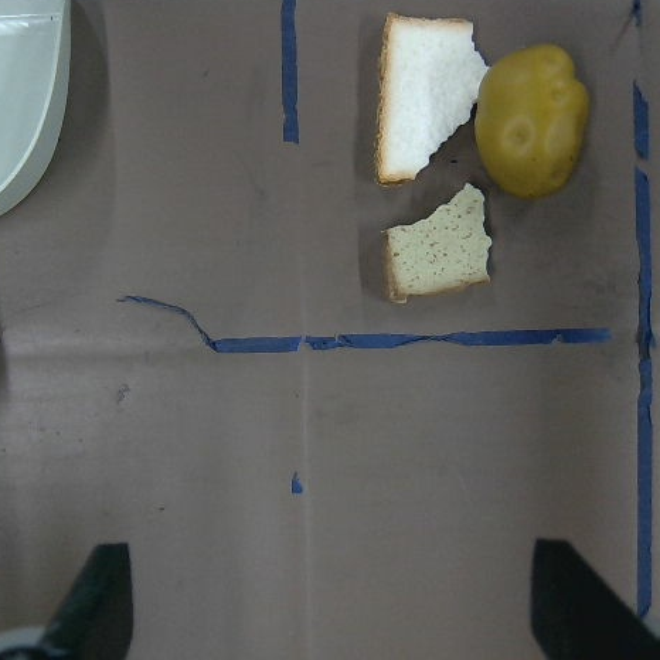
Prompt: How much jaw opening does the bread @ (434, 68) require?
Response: Approx. 60 millimetres

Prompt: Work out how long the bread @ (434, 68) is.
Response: Approx. 94 millimetres

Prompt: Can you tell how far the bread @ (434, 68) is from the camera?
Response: Approx. 423 millimetres

